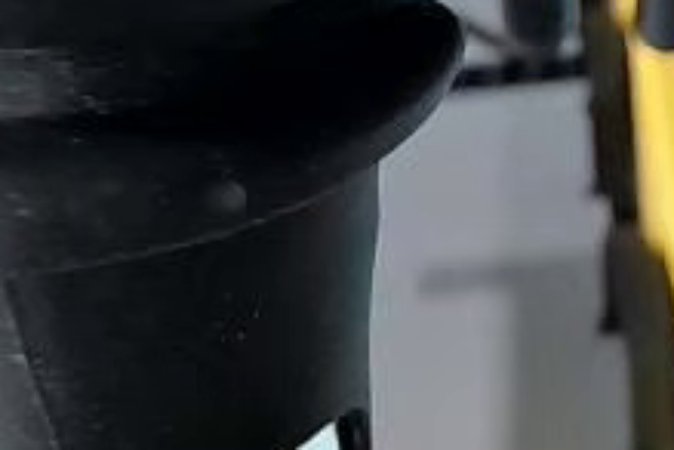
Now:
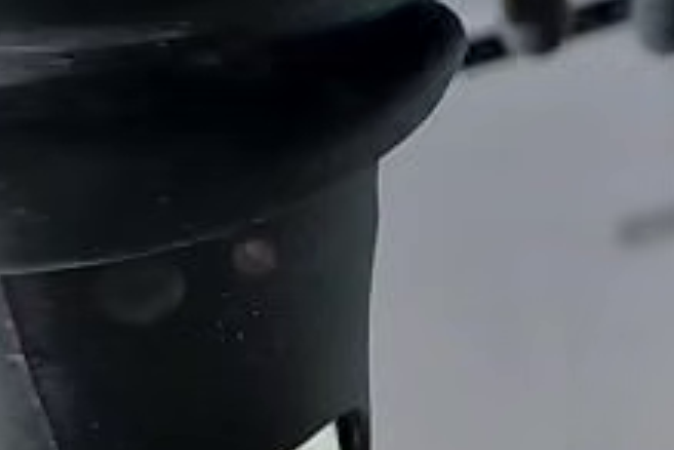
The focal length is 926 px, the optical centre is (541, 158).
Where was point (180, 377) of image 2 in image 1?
on the gripper
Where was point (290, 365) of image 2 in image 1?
on the gripper
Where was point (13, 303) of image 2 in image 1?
on the gripper
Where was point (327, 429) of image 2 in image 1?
on the gripper
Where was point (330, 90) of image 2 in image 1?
on the gripper
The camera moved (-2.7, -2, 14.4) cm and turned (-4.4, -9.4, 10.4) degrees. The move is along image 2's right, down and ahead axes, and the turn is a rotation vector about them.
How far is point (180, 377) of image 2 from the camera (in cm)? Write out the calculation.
Same point in image 1: it moves with the camera, so can't triangulate
Depth by eye ≈ 6.8 cm
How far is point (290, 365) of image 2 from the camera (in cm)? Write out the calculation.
Same point in image 1: it moves with the camera, so can't triangulate
Depth by eye ≈ 7.3 cm
